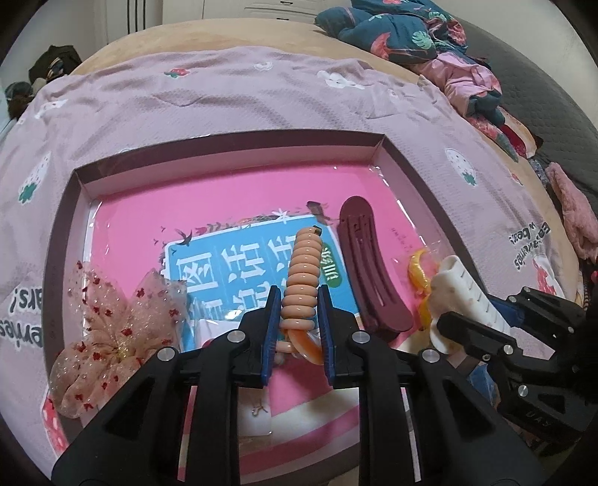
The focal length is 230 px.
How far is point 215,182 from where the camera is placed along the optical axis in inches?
7.05

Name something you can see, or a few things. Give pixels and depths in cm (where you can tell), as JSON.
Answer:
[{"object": "orange spiral hair tie", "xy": [302, 273]}, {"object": "pink strawberry-print blanket", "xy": [224, 94], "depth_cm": 23.1}, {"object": "dark red hair clip", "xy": [368, 273], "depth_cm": 15.8}, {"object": "shallow box", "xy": [232, 150], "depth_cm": 17.5}]

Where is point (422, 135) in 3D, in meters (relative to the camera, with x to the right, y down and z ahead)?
(0.199, -0.165, 0.303)

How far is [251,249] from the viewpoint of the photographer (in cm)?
15.4

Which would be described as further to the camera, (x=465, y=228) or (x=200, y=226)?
(x=465, y=228)

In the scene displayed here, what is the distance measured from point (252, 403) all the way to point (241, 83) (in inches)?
13.59

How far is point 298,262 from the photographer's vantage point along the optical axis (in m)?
0.126

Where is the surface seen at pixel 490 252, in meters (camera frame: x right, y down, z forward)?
(0.240, 0.017, 0.213)

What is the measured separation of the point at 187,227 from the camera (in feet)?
0.502

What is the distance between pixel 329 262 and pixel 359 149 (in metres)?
0.131

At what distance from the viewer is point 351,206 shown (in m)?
0.171

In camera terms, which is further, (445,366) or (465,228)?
(465,228)

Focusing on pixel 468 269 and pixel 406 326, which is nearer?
pixel 406 326

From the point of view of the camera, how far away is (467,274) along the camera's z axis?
0.107 m

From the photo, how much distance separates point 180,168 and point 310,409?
7.80 inches

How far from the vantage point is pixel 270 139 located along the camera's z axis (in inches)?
7.14

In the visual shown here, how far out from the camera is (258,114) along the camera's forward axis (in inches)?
8.93
